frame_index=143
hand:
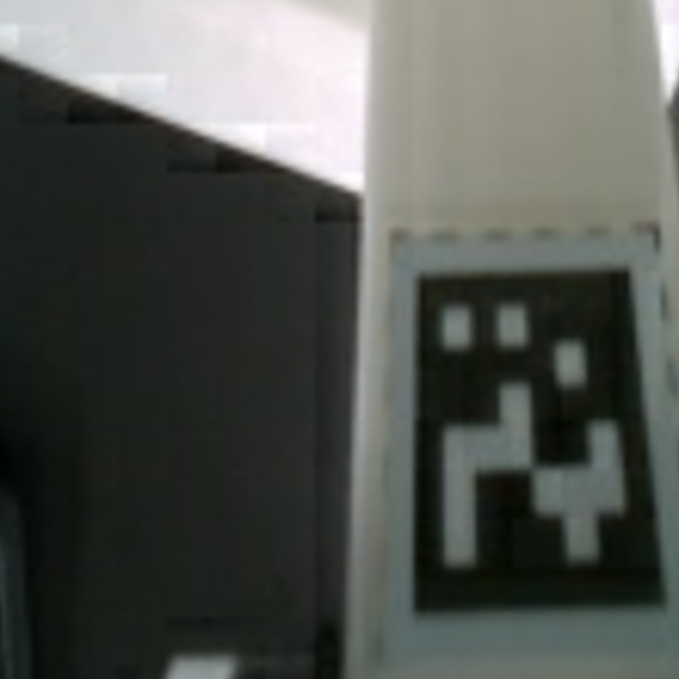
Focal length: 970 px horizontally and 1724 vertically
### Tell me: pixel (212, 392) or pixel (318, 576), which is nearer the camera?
pixel (212, 392)

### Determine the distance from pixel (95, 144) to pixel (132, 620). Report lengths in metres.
0.141 m

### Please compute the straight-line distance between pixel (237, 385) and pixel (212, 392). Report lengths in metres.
0.007 m

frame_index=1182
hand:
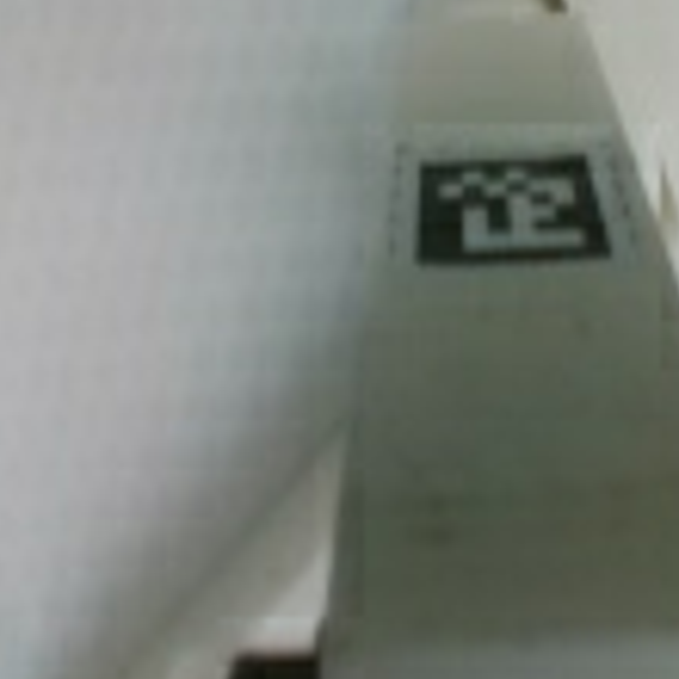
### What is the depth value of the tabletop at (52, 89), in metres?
0.195 m

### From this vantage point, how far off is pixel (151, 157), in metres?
0.197 m

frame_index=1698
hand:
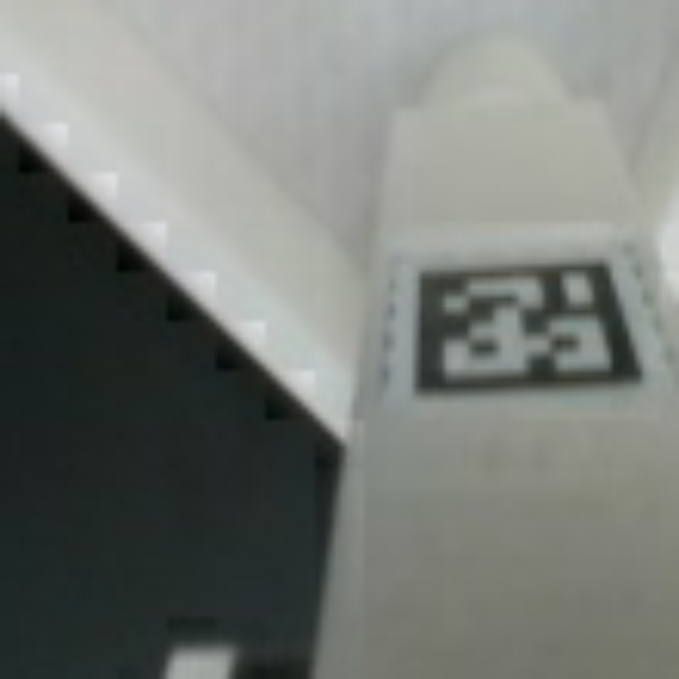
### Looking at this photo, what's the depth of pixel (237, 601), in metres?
0.196 m

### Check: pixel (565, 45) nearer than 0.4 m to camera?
yes

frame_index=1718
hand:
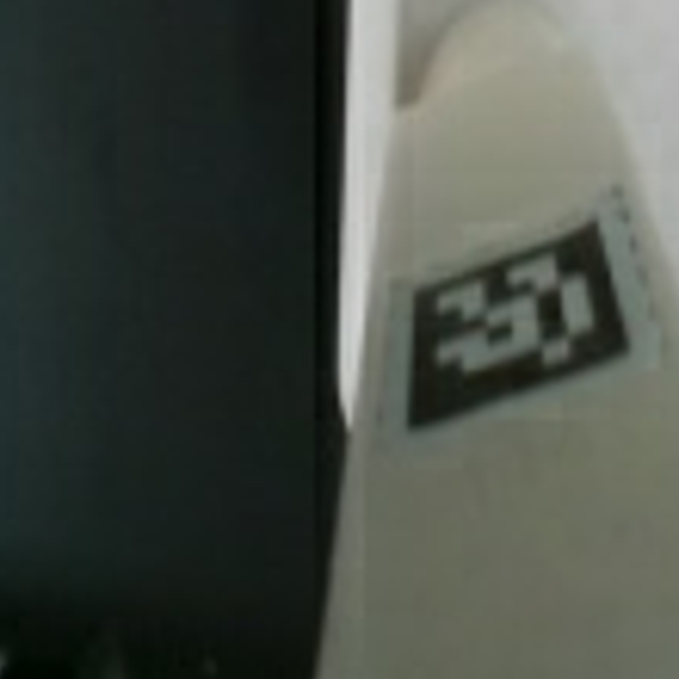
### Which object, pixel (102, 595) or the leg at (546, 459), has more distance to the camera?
pixel (102, 595)

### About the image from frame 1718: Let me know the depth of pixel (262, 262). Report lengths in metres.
0.181 m

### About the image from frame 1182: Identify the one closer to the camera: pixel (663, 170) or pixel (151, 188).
pixel (663, 170)

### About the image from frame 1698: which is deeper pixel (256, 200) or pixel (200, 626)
pixel (200, 626)

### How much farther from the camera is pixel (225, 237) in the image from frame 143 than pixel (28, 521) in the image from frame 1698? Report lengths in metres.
0.058 m

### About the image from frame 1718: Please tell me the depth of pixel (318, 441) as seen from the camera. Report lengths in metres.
0.187 m

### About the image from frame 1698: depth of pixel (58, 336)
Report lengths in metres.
0.190 m

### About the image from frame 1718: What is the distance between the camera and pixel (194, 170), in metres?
0.179 m

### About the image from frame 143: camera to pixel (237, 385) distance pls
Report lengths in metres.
0.287 m

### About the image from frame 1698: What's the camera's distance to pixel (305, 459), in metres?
0.188 m

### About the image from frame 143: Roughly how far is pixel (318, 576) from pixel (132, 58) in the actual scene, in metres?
0.166 m

